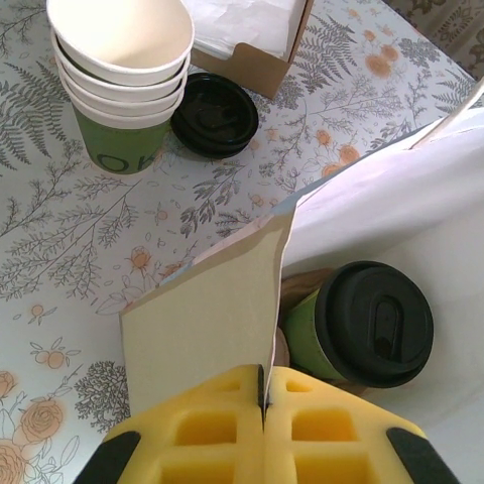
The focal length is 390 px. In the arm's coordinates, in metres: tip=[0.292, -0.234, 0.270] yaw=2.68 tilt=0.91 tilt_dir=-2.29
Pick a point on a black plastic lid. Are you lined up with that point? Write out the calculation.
Black plastic lid: at (373, 323)
Where the gripper would land if lowered vertically: (165, 409)
Error right in the image: about 0.119 m
Error up in the image: about 0.049 m
Image right, in the arm's axes = (cos(yaw), sin(yaw)) = (cos(2.68), sin(2.68)) = (-0.895, 0.445)
Image up, in the arm's axes = (-sin(yaw), cos(yaw)) = (-0.445, -0.895)
Move = error right * image right + error up * image up = 0.119 * (-0.895, 0.445) + 0.049 * (-0.445, -0.895) = (-0.128, 0.009) m
New position = tip + move = (0.292, -0.234) + (-0.128, 0.009) = (0.164, -0.225) m
Distance to move = sqrt((-0.128)^2 + 0.009^2) = 0.128 m
Lined up (within 0.02 m)? 0.128 >= 0.02, so no
